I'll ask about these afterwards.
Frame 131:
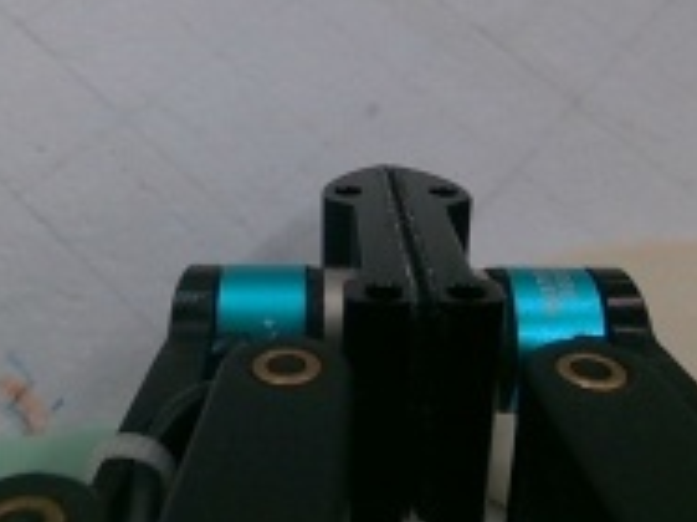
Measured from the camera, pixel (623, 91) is 145 millimetres away.
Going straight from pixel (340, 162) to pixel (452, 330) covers 55 millimetres.
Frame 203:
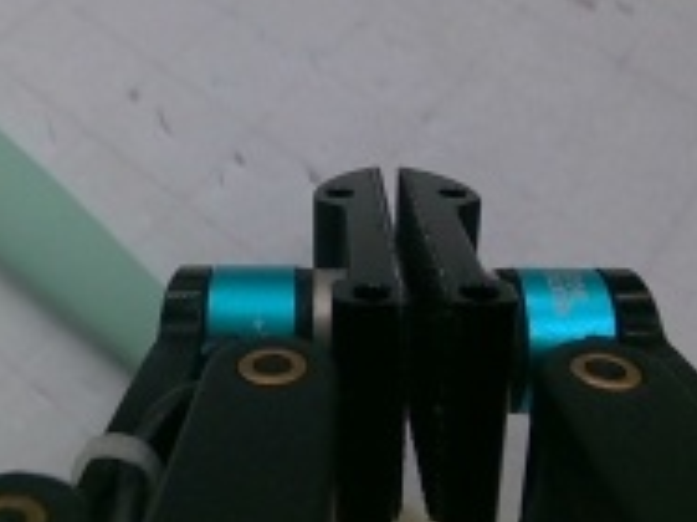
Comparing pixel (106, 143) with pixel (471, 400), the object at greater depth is pixel (106, 143).
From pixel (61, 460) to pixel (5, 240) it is 40 millimetres.
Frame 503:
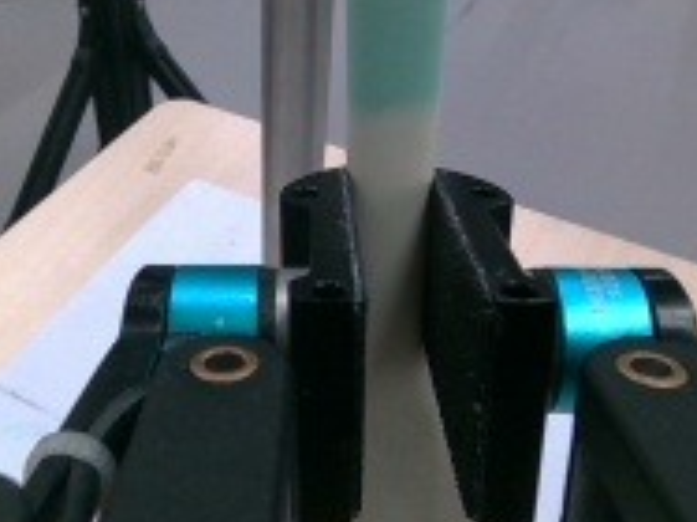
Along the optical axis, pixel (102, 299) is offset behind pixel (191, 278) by 385 millimetres.
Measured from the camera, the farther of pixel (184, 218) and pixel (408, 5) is pixel (184, 218).
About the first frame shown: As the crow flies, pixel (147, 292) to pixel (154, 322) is 4 millimetres.
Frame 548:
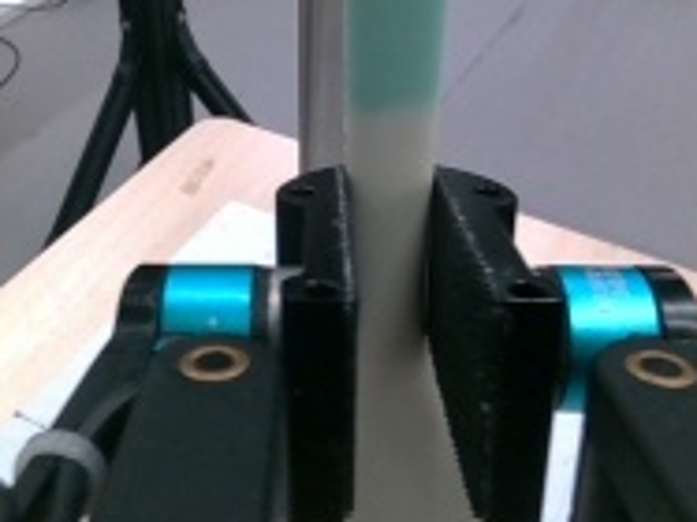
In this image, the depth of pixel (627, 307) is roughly 80 millimetres.
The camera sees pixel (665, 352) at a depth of 73 millimetres.
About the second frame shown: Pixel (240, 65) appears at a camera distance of 159 millimetres.
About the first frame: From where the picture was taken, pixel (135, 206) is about 113 millimetres away.
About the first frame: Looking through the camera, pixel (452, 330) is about 75 millimetres away.
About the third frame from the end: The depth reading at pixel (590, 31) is 168 millimetres.
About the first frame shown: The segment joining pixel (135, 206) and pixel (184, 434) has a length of 49 millimetres.
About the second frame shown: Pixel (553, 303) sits 79 millimetres from the camera.
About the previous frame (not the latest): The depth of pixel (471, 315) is 82 millimetres.
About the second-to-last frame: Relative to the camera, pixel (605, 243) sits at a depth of 557 millimetres.
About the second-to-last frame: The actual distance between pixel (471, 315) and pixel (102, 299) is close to 415 millimetres.
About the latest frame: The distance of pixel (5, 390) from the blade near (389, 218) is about 388 millimetres.
